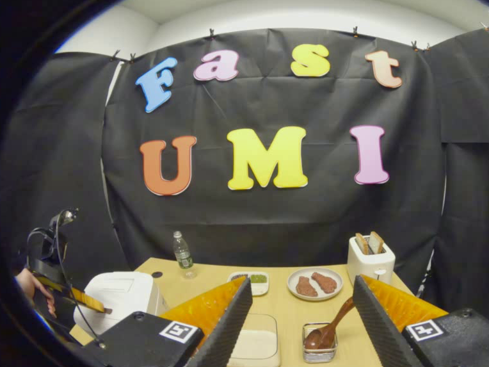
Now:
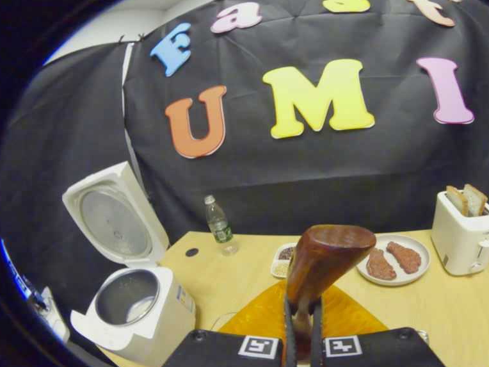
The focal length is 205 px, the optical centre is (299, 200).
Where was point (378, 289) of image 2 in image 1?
[303, 302]
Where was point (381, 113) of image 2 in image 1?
[314, 175]
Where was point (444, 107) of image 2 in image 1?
[364, 170]
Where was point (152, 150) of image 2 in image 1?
[123, 181]
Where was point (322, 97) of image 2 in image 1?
[270, 159]
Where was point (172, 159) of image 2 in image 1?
[141, 193]
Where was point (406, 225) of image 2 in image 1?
[329, 261]
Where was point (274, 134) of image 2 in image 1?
[230, 186]
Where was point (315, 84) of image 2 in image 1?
[266, 148]
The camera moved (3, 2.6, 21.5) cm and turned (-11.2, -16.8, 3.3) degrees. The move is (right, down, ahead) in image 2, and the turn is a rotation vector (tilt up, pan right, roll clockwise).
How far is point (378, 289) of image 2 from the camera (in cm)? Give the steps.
Same point in image 1: (303, 302)
Lens distortion: too large to triangulate
Depth ≈ 39.8 cm
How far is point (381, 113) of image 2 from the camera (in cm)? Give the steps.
Same point in image 1: (314, 175)
Lens distortion: too large to triangulate
Depth ≈ 59.0 cm
